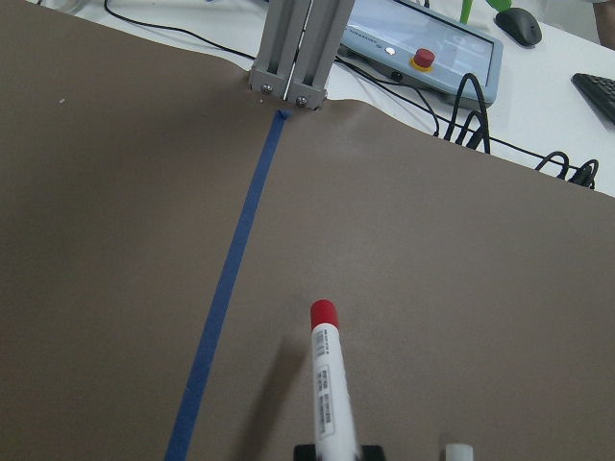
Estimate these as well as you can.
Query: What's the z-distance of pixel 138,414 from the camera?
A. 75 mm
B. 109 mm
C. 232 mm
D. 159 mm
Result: C
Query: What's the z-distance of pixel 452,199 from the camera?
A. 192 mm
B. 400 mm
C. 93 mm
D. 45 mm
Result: B
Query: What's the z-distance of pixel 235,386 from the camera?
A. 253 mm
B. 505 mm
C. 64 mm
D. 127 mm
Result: A
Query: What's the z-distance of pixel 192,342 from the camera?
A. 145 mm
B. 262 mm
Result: B
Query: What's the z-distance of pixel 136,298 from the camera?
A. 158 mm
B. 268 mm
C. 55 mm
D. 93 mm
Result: B
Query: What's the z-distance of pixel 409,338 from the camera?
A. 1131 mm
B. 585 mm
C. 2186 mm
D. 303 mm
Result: D
